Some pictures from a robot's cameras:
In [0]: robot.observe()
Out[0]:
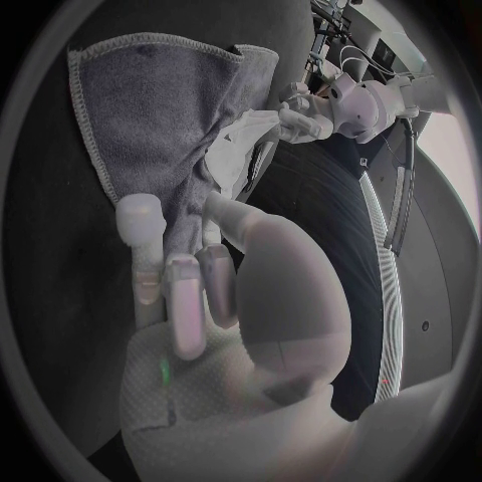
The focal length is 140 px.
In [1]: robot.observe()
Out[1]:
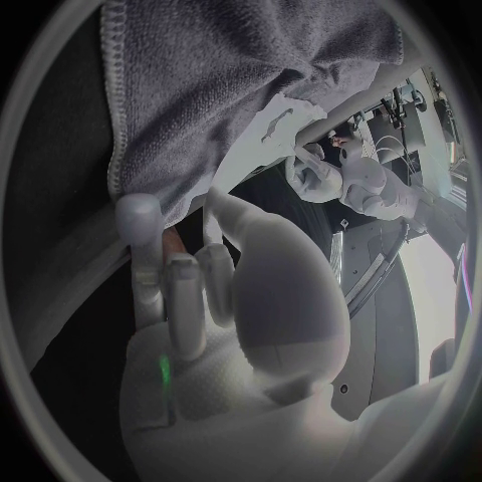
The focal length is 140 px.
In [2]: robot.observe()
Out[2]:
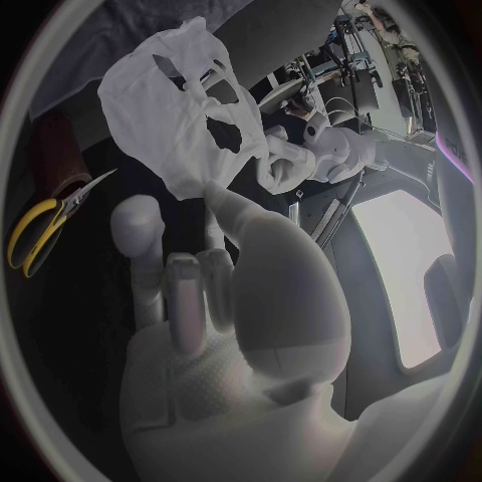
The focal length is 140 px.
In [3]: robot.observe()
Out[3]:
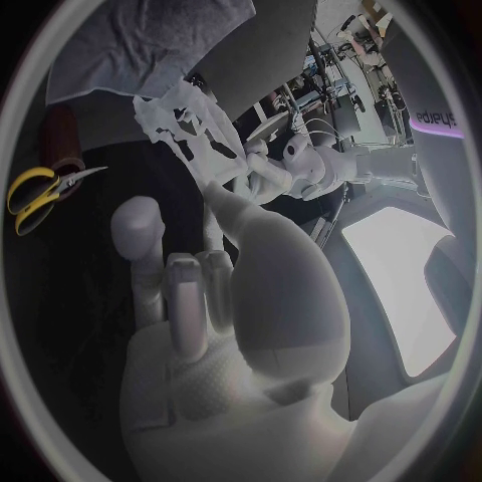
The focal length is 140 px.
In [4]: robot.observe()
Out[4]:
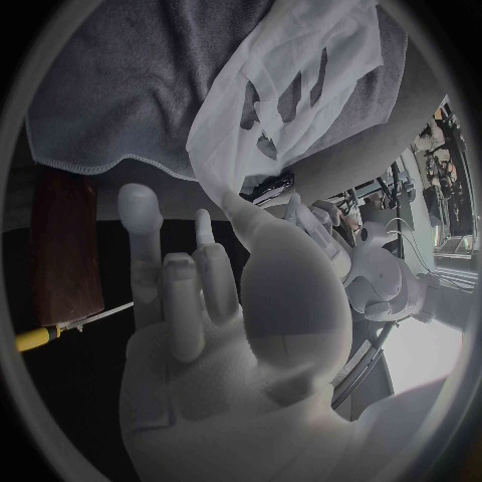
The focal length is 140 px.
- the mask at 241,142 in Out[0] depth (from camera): 21.9 centimeters
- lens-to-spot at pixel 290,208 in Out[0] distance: 105.6 centimeters
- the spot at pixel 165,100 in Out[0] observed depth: 6.8 centimeters
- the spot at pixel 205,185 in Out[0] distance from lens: 18.6 centimeters
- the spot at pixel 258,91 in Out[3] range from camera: 44.7 centimeters
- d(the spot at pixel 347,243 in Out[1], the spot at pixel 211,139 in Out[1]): 260.5 centimeters
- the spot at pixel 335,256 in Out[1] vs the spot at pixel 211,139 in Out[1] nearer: the spot at pixel 211,139 in Out[1]
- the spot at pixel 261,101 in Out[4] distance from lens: 8.8 centimeters
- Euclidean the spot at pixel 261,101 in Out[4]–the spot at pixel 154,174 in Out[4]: 12.5 centimeters
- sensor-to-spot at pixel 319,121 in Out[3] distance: 90.5 centimeters
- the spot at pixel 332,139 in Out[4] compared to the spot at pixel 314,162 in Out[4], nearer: the spot at pixel 332,139 in Out[4]
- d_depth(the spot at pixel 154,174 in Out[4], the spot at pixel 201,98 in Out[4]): 5.6 centimeters
